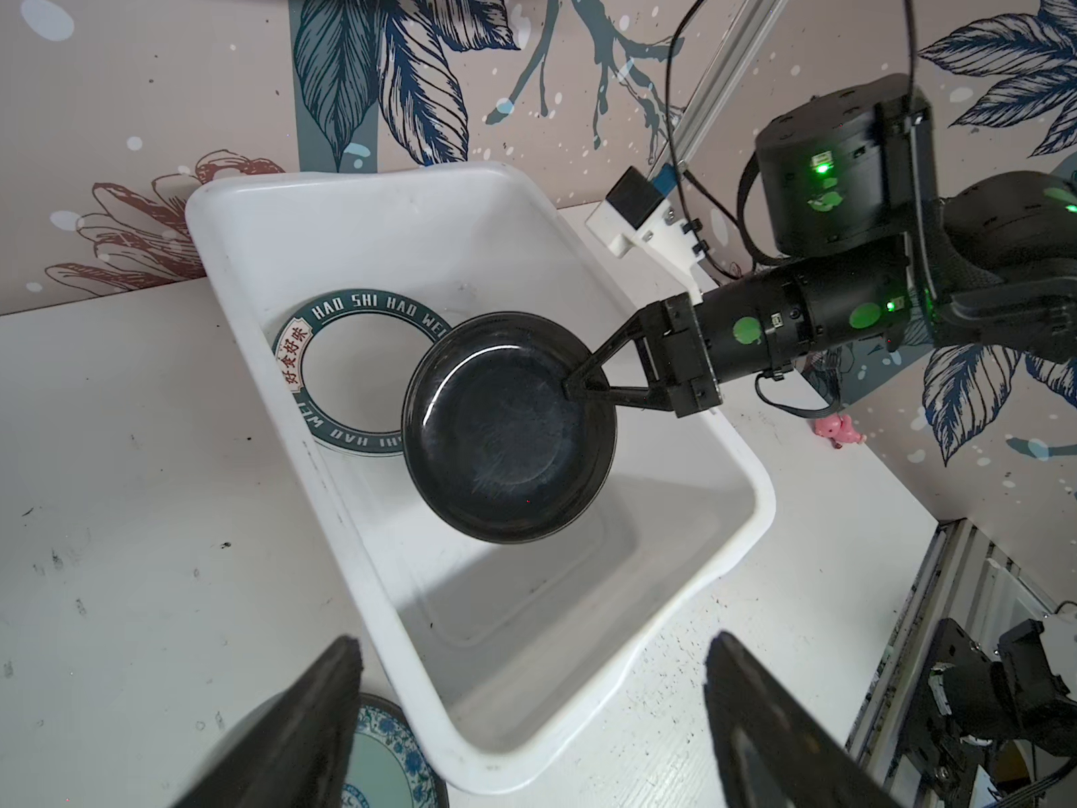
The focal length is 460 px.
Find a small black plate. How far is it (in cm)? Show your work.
Pixel: (510, 450)
Endpoints: (461, 324), (551, 532)
Size in pixels = √((551 − 461)² + (532 − 324)²) = 227 px
Physical size ≈ 15.0 cm
Distance = focal length × physical size ÷ size in pixels = 460 × 15.0 ÷ 227 = 30.4 cm
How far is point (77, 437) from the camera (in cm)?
35.1
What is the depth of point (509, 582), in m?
0.405
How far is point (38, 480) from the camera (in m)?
0.328
